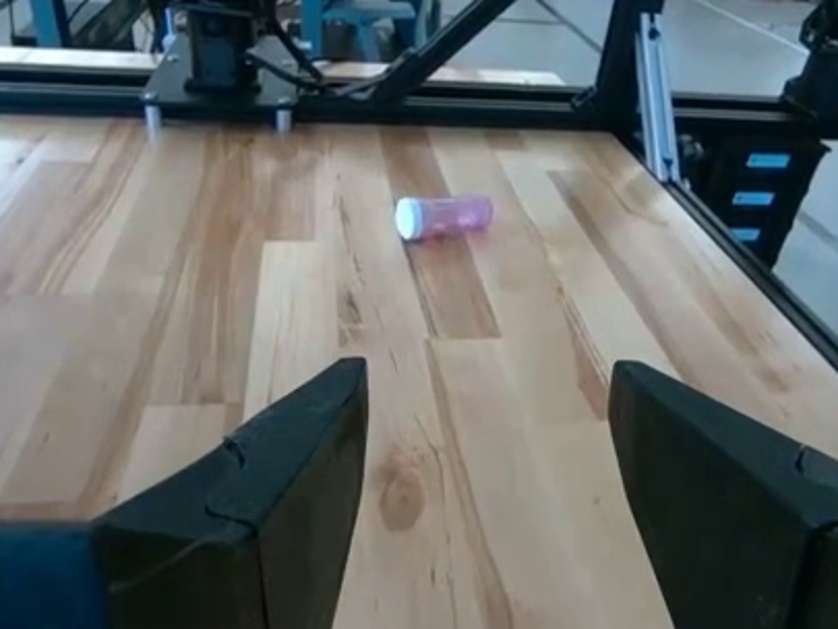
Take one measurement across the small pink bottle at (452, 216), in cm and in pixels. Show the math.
Real size ≈ 6.6 cm
Endpoints: (396, 218), (491, 215)
Size in the image = √((491 - 396)² + (218 - 215)²) = 95 px
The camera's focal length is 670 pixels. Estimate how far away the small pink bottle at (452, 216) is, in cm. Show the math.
Distance = focal length × real size / size in the image = 670 × 6.6 / 95 = 46.5 cm
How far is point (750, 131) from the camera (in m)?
0.659
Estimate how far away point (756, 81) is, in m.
3.020
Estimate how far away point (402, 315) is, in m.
0.372
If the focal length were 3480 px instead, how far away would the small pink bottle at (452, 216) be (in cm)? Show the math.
Distance = focal length × real size / size in the image = 3480 × 6.6 / 95 = 241.8 cm
